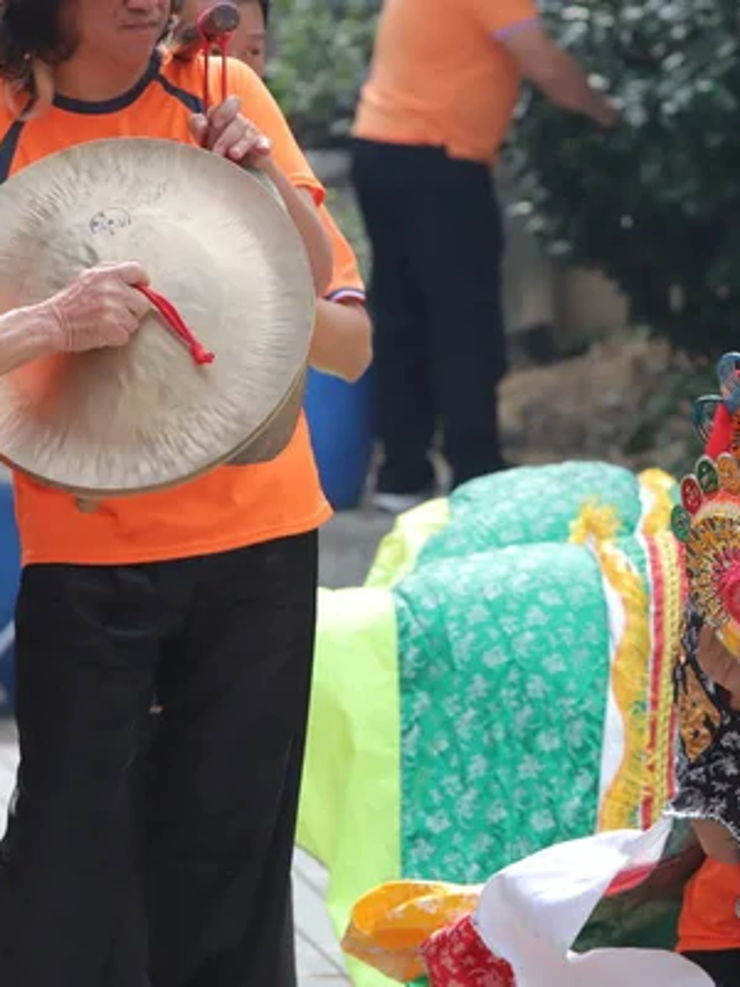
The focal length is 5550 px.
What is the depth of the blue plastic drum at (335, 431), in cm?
1564.6
